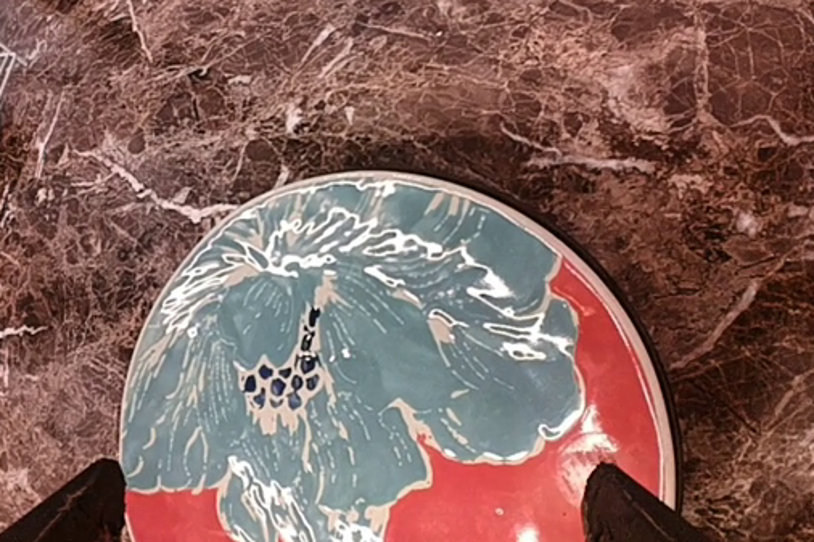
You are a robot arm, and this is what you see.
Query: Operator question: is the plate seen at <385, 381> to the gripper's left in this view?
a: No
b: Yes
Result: a
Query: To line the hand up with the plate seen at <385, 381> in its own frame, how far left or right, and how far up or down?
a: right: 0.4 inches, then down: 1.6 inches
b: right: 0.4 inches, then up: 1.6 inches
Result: a
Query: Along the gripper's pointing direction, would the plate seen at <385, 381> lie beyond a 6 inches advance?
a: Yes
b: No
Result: b
